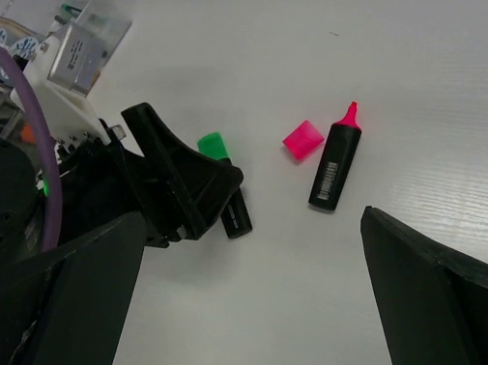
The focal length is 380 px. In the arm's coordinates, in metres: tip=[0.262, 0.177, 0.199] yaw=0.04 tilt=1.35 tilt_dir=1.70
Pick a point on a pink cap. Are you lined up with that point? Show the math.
Pink cap: at (305, 138)
Going straight down, the gripper lands at: (339, 287)
Offset right in the image ≈ -0.015 m
Offset up in the image ≈ 0.127 m
Image right, in the arm's axes = (cos(yaw), sin(yaw)) = (cos(0.04), sin(0.04)) = (0.999, 0.040)
Image up, in the arm's axes = (-sin(yaw), cos(yaw)) = (-0.040, 0.999)
Move = offset right · image right + offset up · image up = -0.015 · (0.999, 0.040) + 0.127 · (-0.040, 0.999) = (-0.020, 0.126) m
Target = tip + move = (0.262, 0.177) + (-0.020, 0.126) = (0.242, 0.303) m
Length of the move = √((-0.020)² + 0.126²) = 0.128 m
Lined up (within 0.02 m)? 0.128 ≥ 0.02, so no
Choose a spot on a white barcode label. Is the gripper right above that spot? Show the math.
White barcode label: at (331, 169)
Going straight down, the gripper lands at: (339, 287)
Offset right in the image ≈ 0.006 m (measured in the arm's xy plane; from this camera angle, the point appears left of the landing spot)
Offset up in the image ≈ 0.093 m
Image right, in the arm's axes = (cos(yaw), sin(yaw)) = (cos(0.04), sin(0.04)) = (0.999, 0.040)
Image up, in the arm's axes = (-sin(yaw), cos(yaw)) = (-0.040, 0.999)
Move = offset right · image right + offset up · image up = 0.006 · (0.999, 0.040) + 0.093 · (-0.040, 0.999) = (0.002, 0.093) m
Target = tip + move = (0.262, 0.177) + (0.002, 0.093) = (0.264, 0.270) m
Length of the move = √(0.002² + 0.093²) = 0.093 m
Lined up (within 0.02 m)? 0.093 ≥ 0.02, so no
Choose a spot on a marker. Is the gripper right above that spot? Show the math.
Marker: at (344, 135)
Going straight down, the gripper lands at: (339, 287)
Offset right in the image ≈ 0.020 m
Offset up in the image ≈ 0.120 m
Image right, in the arm's axes = (cos(yaw), sin(yaw)) = (cos(0.04), sin(0.04)) = (0.999, 0.040)
Image up, in the arm's axes = (-sin(yaw), cos(yaw)) = (-0.040, 0.999)
Move = offset right · image right + offset up · image up = 0.020 · (0.999, 0.040) + 0.120 · (-0.040, 0.999) = (0.015, 0.121) m
Target = tip + move = (0.262, 0.177) + (0.015, 0.121) = (0.277, 0.298) m
Length of the move = √(0.015² + 0.121²) = 0.122 m
Lined up (within 0.02 m)? 0.122 ≥ 0.02, so no
